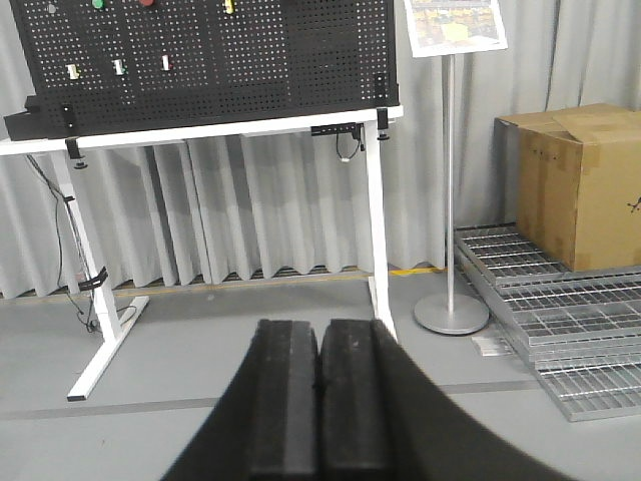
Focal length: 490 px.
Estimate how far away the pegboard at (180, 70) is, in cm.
131.6
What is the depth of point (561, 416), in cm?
133.1
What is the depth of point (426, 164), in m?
2.088
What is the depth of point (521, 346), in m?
1.548
